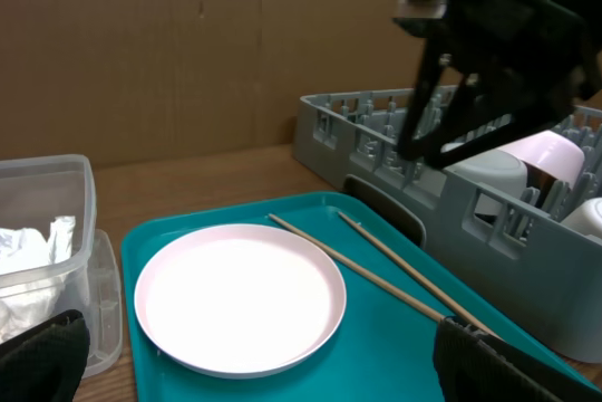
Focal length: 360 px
Q1. Is the large white round plate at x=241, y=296 leftwards compared to the claw?
A1. Yes.

Q2. From the camera, how far is the smaller white dish at x=592, y=219? Give it in inches. Tell me briefly.
A2. Looks like 11.4 inches.

Q3. Along the approach axis only, how far from the fingertips to the large white round plate? Give it in inches. Tell me briefly.
A3. The large white round plate: 7.6 inches.

